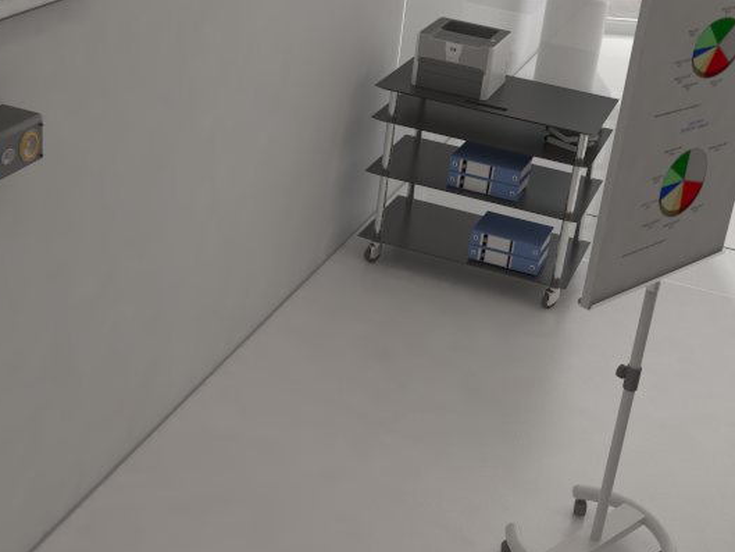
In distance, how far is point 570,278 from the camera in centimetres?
547

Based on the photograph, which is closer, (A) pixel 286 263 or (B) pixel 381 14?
(A) pixel 286 263

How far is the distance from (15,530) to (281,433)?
3.52 ft

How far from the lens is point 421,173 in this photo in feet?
18.2

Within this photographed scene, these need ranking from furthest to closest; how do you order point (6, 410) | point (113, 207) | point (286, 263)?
point (286, 263)
point (113, 207)
point (6, 410)

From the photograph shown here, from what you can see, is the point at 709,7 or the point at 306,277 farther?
the point at 306,277

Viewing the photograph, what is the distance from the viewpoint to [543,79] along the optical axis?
224 inches

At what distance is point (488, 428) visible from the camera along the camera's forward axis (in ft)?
15.0

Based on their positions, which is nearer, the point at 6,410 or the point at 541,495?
the point at 6,410

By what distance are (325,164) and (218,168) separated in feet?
3.62

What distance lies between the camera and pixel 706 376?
508cm

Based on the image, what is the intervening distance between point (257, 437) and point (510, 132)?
188 centimetres

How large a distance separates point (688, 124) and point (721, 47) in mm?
216

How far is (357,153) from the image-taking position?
5.74 meters

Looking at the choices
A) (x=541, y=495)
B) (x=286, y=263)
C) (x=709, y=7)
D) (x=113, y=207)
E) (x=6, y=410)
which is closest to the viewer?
(x=709, y=7)

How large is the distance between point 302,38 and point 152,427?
157 cm

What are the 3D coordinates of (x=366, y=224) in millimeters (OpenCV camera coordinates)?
(-5, -254, 6081)

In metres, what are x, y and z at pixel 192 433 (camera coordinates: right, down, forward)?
(-0.61, 0.55, 4.35)

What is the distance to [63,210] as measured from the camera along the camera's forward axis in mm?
3406

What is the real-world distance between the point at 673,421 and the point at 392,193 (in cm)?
206

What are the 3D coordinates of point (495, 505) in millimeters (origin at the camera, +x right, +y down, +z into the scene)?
(431, 771, 4153)

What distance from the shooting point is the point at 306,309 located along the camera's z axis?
5.24 metres

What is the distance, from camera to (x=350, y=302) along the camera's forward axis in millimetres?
5338
